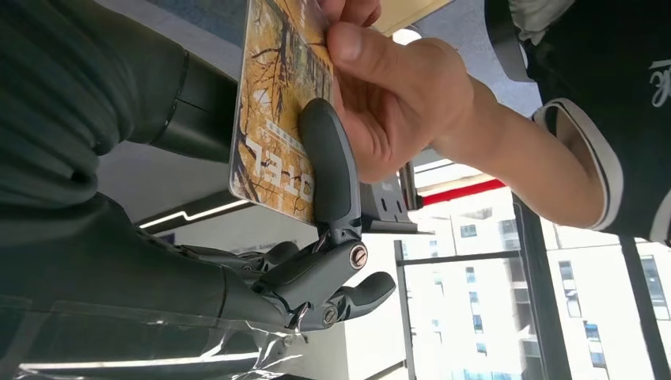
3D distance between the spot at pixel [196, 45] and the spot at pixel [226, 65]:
18 cm.
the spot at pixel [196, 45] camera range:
165 cm.
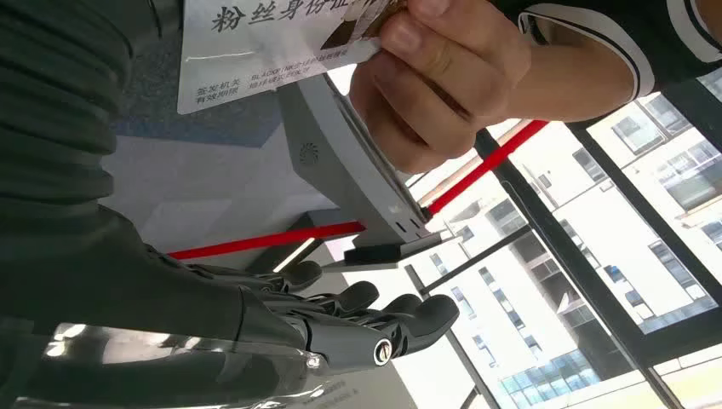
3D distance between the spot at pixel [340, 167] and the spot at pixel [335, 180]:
5 cm.
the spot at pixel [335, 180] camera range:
132 cm.
